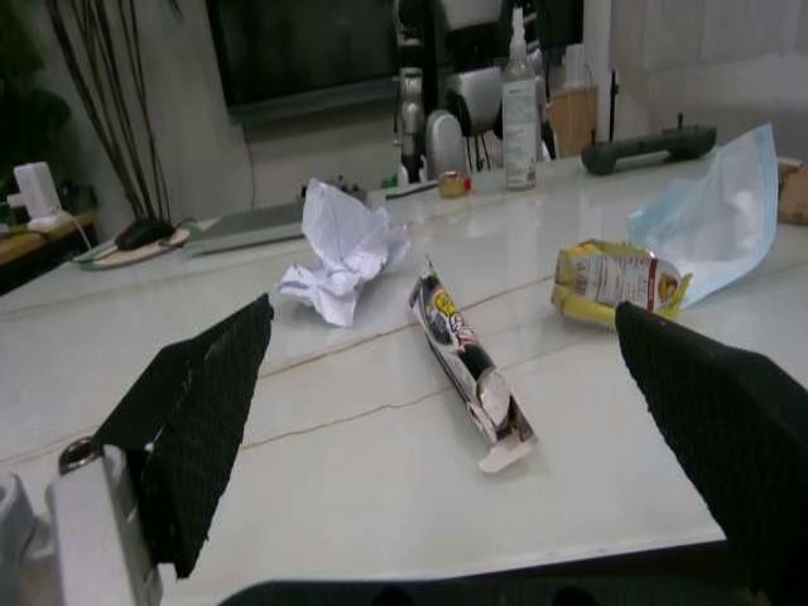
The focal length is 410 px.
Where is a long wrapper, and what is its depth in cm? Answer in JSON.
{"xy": [463, 356], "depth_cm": 26.3}
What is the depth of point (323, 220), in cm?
47.1
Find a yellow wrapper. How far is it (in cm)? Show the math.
Location: (615, 277)
Opposite edges: (554, 274), (686, 295)
Apparent size = √((686 - 554)² + (295 - 274)²) = 134 px
Physical size ≈ 9.7 cm
Distance = focal length × physical size / apparent size = 410 × 9.7 / 134 = 29.7 cm
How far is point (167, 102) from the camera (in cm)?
239.2
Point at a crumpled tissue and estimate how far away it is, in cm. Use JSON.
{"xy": [340, 249], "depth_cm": 47.0}
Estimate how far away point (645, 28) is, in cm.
177.2
